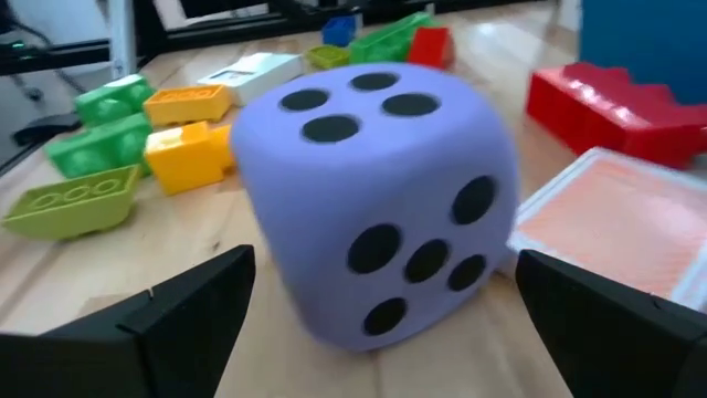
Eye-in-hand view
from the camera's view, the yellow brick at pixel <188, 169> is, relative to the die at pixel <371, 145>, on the left.
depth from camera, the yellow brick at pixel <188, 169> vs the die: farther
